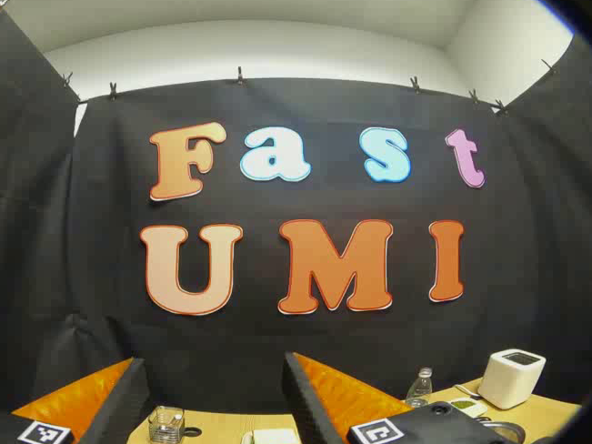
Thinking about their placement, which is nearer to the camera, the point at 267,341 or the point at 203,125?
the point at 267,341

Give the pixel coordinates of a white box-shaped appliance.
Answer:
(511, 378)

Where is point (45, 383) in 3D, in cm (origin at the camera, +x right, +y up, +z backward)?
(-66.4, -54.1, -46.9)

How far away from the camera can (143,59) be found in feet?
4.743

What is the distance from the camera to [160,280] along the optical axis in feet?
2.595

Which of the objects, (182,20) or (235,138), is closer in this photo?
(235,138)

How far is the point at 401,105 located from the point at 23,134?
134.6 cm

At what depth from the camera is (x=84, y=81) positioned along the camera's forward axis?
134.7 centimetres

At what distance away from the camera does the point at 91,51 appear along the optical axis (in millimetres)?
1417

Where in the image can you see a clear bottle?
(421, 387)

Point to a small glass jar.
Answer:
(166, 426)

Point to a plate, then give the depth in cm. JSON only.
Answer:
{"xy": [273, 443], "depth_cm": 47.3}

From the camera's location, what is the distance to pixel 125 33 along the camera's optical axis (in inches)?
59.62

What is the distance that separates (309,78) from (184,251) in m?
0.902

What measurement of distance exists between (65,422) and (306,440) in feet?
0.302

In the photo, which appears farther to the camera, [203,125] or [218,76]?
[218,76]

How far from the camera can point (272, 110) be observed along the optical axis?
39.01 inches

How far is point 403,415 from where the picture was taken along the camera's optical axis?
2.99 inches

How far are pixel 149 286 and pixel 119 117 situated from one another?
75.2cm

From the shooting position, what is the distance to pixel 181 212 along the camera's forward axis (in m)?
0.851

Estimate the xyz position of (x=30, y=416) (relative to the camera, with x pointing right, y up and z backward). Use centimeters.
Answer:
(-8.4, -8.0, -4.5)
